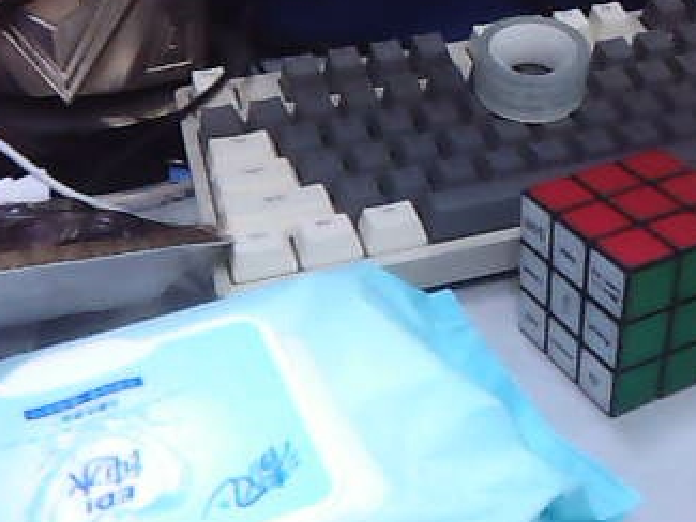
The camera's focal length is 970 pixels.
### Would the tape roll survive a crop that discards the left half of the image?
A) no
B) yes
B) yes

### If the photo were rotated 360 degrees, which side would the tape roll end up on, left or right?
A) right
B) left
A) right

